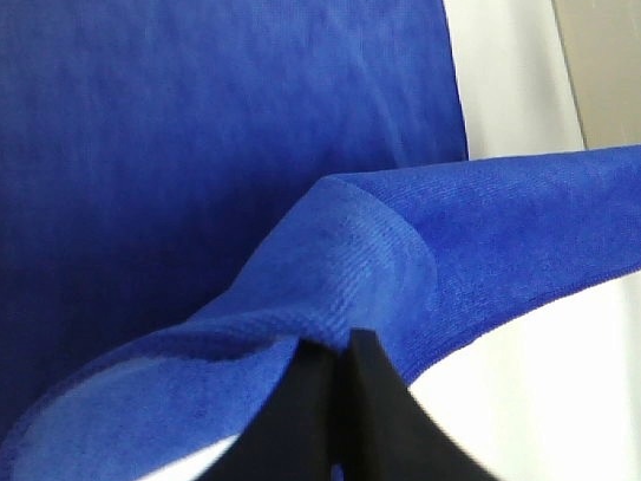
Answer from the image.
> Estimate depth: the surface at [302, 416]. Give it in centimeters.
Somewhere near 8.5 centimeters.
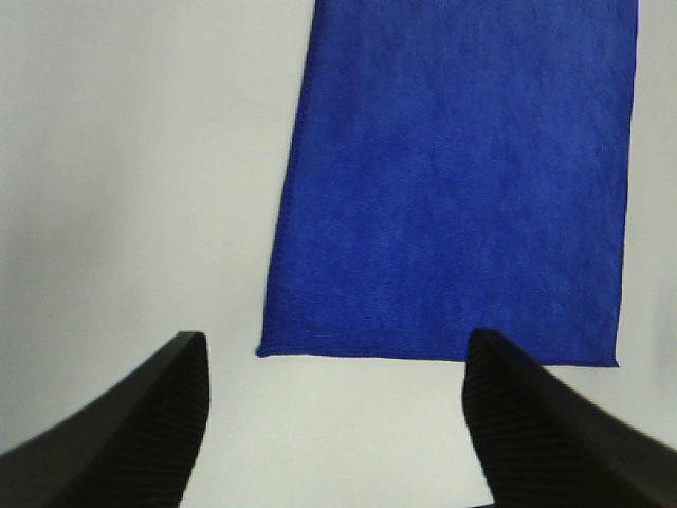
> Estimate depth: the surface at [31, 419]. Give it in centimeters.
Somewhere near 19.9 centimeters.
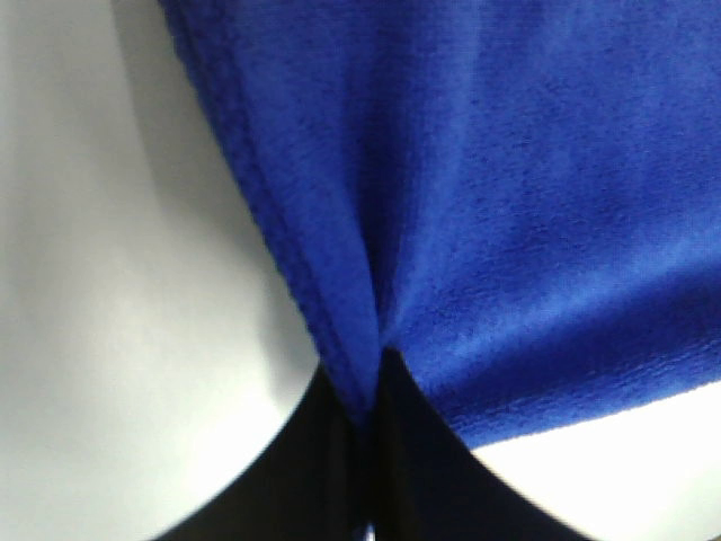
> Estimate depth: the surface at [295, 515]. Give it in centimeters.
Somewhere near 6.3 centimeters.
